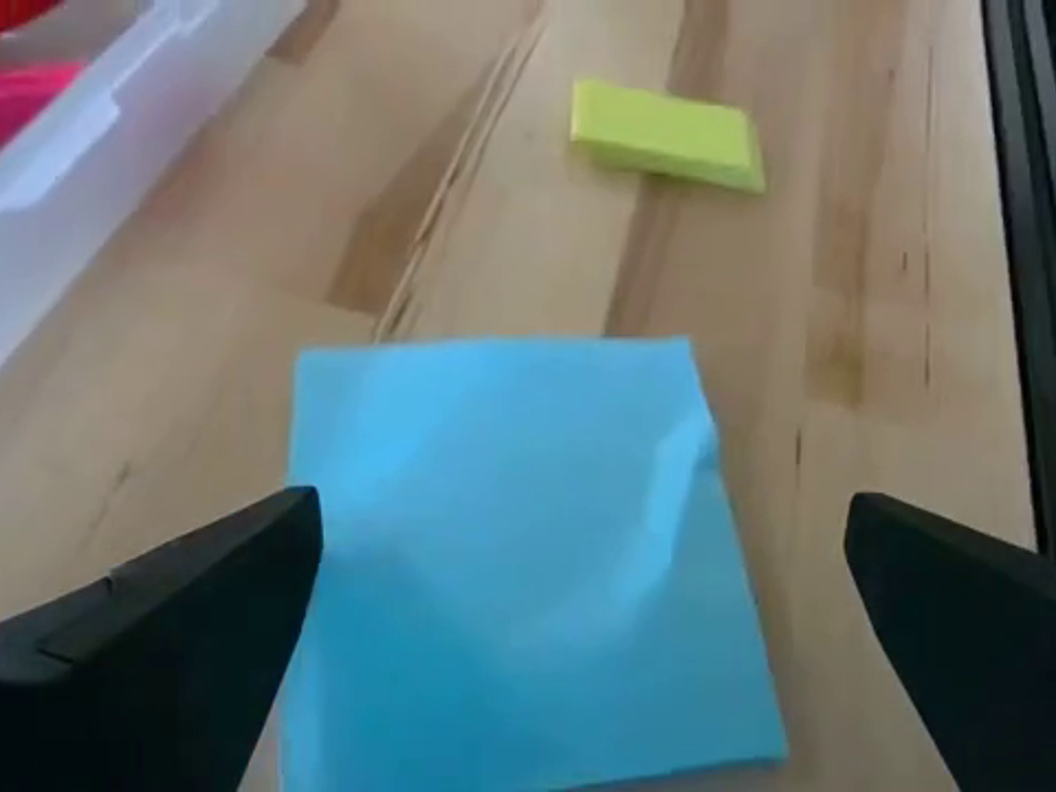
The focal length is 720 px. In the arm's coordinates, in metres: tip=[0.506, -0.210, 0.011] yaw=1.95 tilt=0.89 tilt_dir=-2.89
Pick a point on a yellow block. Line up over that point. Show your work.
Yellow block: at (667, 133)
Going straight down, the gripper lands at: (583, 556)
Gap right in the picture ≈ 0.024 m
Gap up in the picture ≈ 0.107 m
Picture right, in the arm's axes = (cos(yaw), sin(yaw)) = (cos(1.95), sin(1.95)) = (-0.370, 0.929)
Picture up, in the arm's axes = (-sin(yaw), cos(yaw)) = (-0.929, -0.370)
Move = gap right × picture right + gap up × picture up = 0.024 × (-0.370, 0.929) + 0.107 × (-0.929, -0.370) = (-0.108, -0.017) m
New position = tip + move = (0.506, -0.210) + (-0.108, -0.017) = (0.398, -0.227) m
Length of the move = √((-0.108)² + (-0.017)²) = 0.109 m
Lined up before the move (within 0.02 m)? 0.109 ≥ 0.02, so no
